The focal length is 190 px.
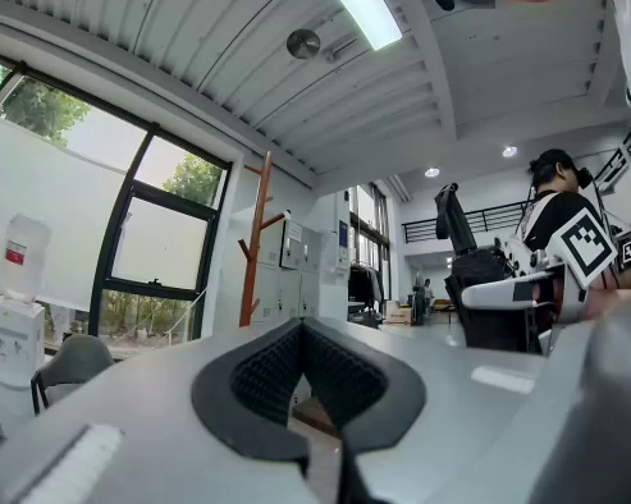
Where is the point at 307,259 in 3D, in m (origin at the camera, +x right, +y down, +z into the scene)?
(-0.077, 0.072, 1.944)

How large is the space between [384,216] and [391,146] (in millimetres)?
5249

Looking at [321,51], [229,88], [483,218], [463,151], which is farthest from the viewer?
[483,218]

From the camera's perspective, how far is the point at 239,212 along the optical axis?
1612mm

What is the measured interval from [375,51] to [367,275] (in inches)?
135.51

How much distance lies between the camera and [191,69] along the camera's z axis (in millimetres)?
1059

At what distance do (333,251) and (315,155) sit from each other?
1468mm

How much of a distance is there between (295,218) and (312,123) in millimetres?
1236

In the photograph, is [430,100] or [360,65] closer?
[360,65]

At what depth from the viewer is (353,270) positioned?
381.7 cm

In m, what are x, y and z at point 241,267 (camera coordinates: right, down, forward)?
(-0.563, 0.130, 1.417)

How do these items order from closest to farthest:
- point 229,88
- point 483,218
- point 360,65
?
point 360,65 < point 229,88 < point 483,218

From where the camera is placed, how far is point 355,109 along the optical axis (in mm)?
1644

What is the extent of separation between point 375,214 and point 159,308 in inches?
249.74

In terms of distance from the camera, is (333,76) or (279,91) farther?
(279,91)

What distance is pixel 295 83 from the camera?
1342 millimetres

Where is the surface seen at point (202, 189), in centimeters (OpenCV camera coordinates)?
(-122.9, -65.4, 183.2)

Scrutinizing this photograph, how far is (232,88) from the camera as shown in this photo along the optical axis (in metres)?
1.346

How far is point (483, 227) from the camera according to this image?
5.726m

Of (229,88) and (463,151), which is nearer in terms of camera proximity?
(229,88)

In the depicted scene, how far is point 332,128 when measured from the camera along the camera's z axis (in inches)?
76.27

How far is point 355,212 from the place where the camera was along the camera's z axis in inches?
187.97

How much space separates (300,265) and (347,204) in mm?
2405
